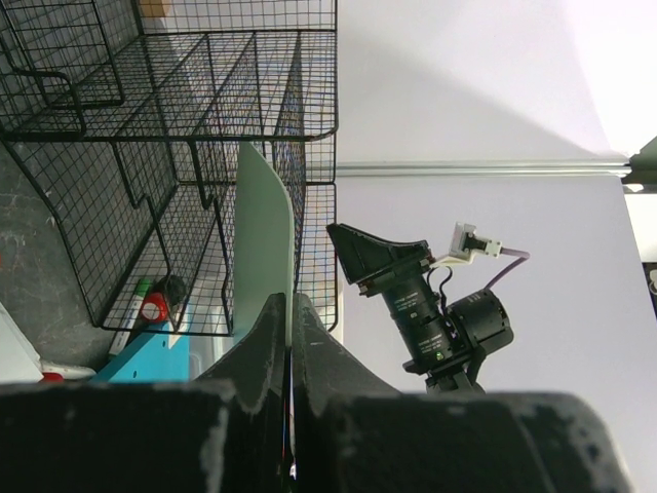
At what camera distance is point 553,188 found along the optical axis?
3.516 feet

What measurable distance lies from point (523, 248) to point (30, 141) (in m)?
0.968

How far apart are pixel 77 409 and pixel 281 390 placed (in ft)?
0.163

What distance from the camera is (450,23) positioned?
2.286 feet

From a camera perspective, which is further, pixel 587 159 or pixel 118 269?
pixel 587 159

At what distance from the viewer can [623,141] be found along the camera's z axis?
999 mm

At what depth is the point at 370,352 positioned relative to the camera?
3.169 ft

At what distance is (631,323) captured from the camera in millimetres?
970

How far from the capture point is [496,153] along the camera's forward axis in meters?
1.041

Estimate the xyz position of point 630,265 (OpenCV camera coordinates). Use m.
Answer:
(0.656, 0.041, 1.010)

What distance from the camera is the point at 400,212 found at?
106.0cm

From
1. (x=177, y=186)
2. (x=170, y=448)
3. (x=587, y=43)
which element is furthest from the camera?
(x=587, y=43)

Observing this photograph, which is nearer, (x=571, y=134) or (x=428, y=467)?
(x=428, y=467)

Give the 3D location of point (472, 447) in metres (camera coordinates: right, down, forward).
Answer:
(0.010, 0.014, 0.032)

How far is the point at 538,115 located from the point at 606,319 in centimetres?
45.2

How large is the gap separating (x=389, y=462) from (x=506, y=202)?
111.5cm

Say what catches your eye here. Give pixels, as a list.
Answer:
- board (264, 241)

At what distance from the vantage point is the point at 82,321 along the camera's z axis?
0.422 metres
